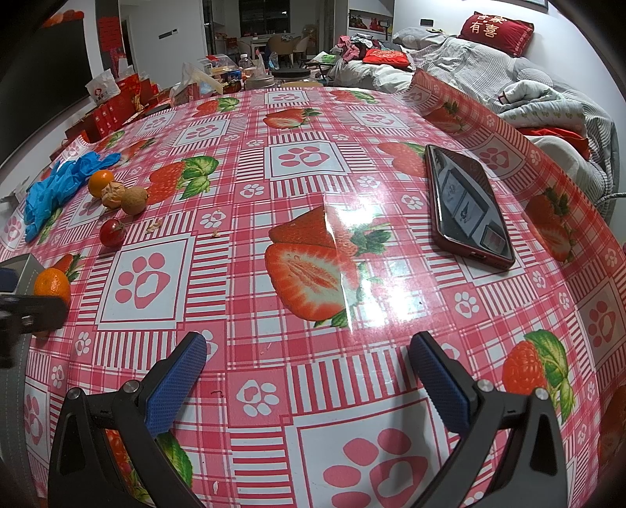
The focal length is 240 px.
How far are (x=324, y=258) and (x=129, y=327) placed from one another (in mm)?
129

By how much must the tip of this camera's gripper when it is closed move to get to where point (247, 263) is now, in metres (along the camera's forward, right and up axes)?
(0.012, -0.037, 0.039)

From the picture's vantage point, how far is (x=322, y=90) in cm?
37.3

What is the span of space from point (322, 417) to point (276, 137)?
266 mm

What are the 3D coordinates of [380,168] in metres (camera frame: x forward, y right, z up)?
(0.204, 0.068, 0.093)

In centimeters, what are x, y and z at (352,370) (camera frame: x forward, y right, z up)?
(10.4, 2.1, -4.8)

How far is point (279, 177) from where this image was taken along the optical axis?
0.634 ft

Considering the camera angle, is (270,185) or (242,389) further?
(270,185)

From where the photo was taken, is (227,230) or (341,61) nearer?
(227,230)

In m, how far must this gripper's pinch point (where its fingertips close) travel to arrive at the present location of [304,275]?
0.033

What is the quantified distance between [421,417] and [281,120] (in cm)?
34.1

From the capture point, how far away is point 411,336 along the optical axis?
0.114 meters

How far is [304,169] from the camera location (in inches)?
7.88

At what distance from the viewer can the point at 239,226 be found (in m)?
0.160

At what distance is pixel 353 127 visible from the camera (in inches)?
10.47

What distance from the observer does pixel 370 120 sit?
0.286m

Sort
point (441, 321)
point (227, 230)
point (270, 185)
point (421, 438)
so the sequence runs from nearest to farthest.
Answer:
point (421, 438) < point (441, 321) < point (227, 230) < point (270, 185)

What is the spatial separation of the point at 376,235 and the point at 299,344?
0.088 meters

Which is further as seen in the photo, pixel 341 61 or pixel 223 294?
pixel 341 61

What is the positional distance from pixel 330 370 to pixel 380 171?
17.6 cm

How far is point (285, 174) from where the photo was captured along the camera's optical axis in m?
0.195

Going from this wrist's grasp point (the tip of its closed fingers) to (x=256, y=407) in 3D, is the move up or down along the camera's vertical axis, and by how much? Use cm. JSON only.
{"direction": "down", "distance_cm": 2.7}

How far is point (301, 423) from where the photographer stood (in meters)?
0.091

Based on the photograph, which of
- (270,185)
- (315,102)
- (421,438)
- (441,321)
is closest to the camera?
(421,438)

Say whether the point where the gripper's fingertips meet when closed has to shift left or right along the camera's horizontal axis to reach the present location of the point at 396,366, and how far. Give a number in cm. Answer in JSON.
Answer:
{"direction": "right", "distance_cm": 4.2}

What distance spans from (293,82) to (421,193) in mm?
530

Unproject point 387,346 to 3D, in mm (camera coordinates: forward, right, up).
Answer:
(111, 40, -39)
